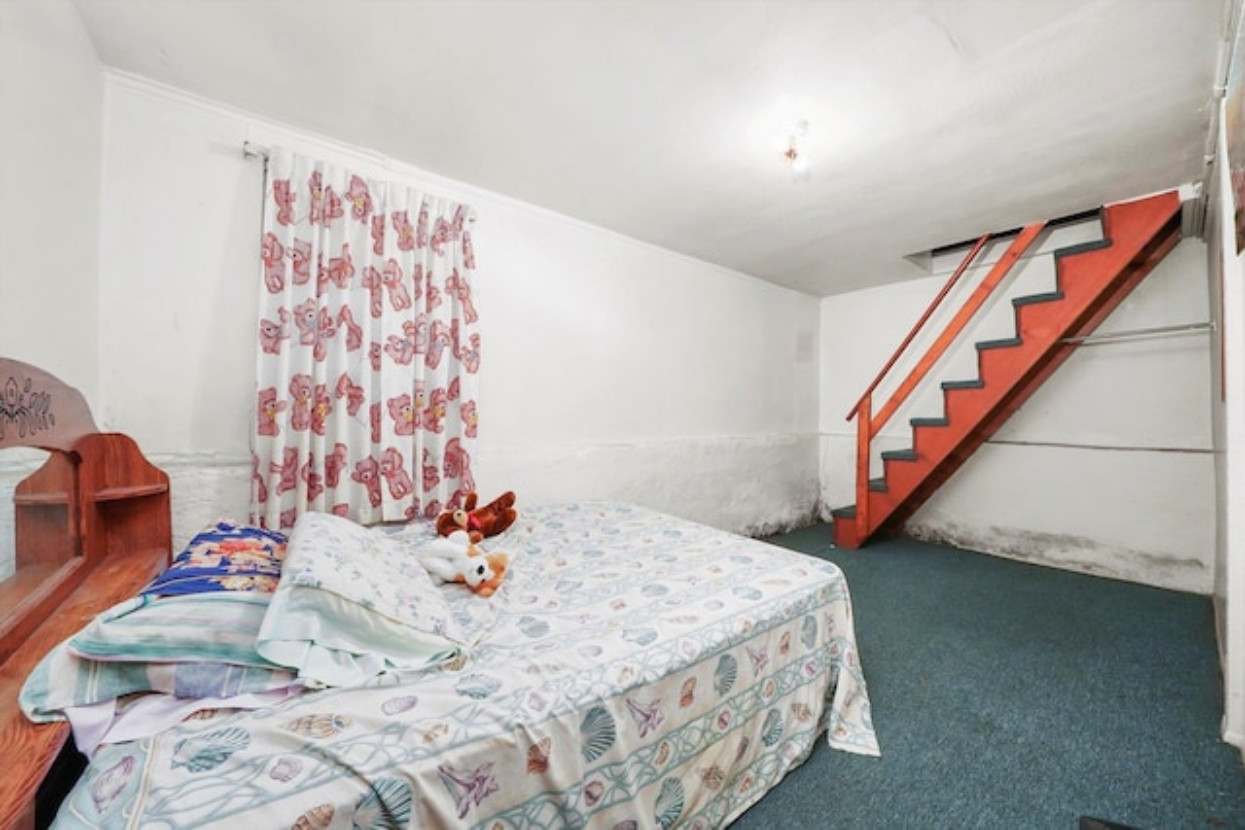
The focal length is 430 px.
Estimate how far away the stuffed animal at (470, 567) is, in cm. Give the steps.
Edges: (424, 546), (500, 585)
Actual size ≈ 30.0 cm
Apparent size = √((500 − 424)² + (585 − 546)²) = 85 px
Distance = focal length × actual size / apparent size = 430 × 30.0 / 85 = 151.8 cm
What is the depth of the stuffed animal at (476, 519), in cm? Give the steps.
Edges: (436, 517), (517, 516)
Actual size ≈ 37.8 cm
Apparent size = √((517 − 436)² + (517 − 516)²) = 81 px
Distance = focal length × actual size / apparent size = 430 × 37.8 / 81 = 200.7 cm
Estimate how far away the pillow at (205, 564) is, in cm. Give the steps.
Edges: (140, 593), (276, 585)
Actual size ≈ 36.8 cm
Apparent size = √((276 − 140)² + (593 − 585)²) = 136 px
Distance = focal length × actual size / apparent size = 430 × 36.8 / 136 = 116.4 cm
